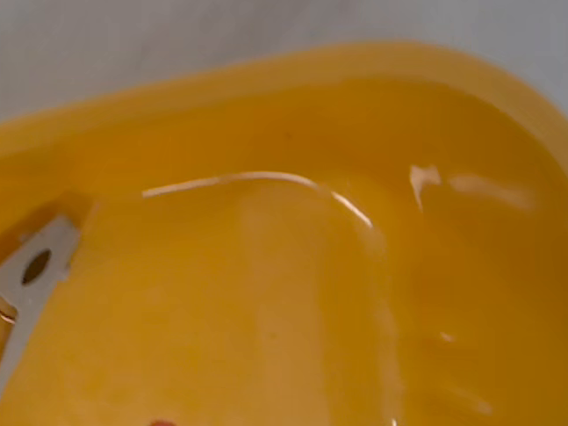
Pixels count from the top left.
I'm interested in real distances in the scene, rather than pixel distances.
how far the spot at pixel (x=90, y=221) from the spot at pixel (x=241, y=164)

Estimated: 1.7in.

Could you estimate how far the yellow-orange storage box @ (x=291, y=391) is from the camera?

I'd estimate 7.2in.

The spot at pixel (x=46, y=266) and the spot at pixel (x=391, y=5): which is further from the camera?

The spot at pixel (x=391, y=5) sits farther back.

